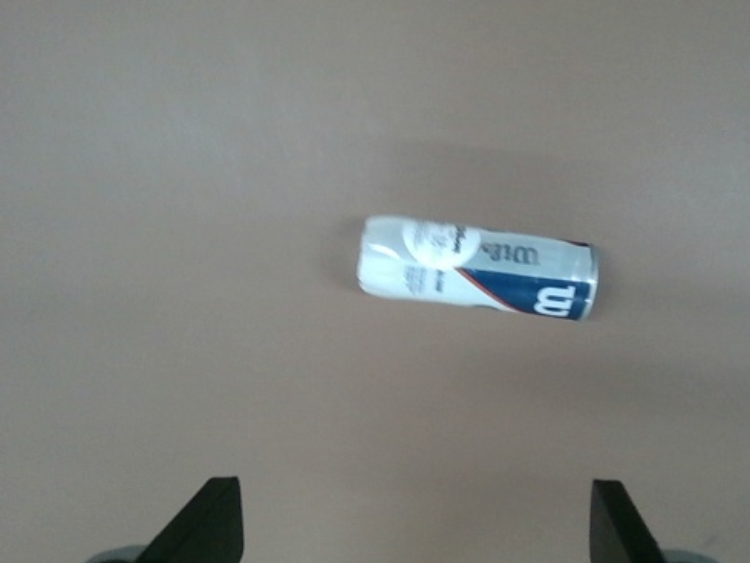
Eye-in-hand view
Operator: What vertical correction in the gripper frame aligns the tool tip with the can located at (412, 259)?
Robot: Up 57 mm.
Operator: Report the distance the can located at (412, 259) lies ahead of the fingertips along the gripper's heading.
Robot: 365 mm.
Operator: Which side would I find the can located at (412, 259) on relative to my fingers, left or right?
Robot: Left.
